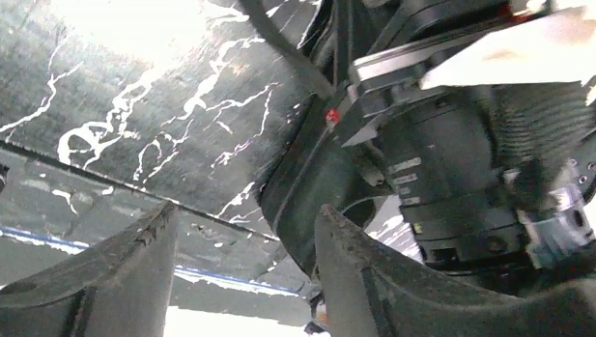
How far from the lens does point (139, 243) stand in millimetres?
99

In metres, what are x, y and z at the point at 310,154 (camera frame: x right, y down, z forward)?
(0.008, -0.010, 0.295)

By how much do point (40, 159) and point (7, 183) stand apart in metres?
0.03

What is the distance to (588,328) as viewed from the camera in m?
0.04

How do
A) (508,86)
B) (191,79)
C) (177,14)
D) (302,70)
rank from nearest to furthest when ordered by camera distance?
(508,86)
(177,14)
(191,79)
(302,70)

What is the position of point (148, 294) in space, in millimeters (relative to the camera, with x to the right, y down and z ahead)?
(-39, 33, 107)

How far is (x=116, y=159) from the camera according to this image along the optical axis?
25.5 centimetres

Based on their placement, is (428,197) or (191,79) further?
(191,79)

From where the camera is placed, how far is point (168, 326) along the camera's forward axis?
437 millimetres

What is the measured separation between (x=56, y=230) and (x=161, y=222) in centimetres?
20.4

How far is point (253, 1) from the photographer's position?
8.82 inches

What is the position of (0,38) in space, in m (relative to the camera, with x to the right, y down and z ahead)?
(-0.138, -0.061, 0.177)

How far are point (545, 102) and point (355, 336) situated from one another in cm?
10.7

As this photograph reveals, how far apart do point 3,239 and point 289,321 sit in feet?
1.29

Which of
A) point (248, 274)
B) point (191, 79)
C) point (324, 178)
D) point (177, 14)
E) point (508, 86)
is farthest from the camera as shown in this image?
point (248, 274)

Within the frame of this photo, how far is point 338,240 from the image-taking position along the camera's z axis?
0.12 meters

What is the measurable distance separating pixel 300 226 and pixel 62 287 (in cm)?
25.2

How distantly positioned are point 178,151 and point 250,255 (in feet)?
0.56

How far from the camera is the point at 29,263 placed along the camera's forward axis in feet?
0.92

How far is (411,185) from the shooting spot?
0.17m

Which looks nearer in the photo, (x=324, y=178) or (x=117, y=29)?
(x=117, y=29)

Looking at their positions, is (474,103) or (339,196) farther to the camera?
(339,196)

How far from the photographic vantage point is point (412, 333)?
65mm
